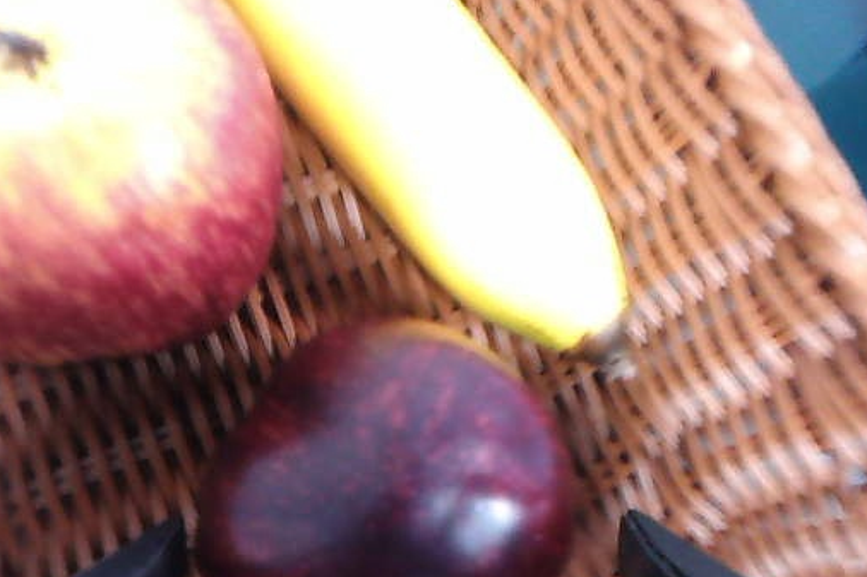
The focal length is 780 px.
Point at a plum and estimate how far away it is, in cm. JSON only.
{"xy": [389, 512], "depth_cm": 10.1}
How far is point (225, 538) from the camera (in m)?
0.11
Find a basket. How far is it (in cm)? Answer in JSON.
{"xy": [770, 281], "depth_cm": 13.9}
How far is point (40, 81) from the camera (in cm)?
10.7
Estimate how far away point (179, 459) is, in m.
0.16
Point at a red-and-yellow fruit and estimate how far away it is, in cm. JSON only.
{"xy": [52, 129], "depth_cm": 10.6}
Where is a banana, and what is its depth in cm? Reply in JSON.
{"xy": [427, 129], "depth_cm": 14.3}
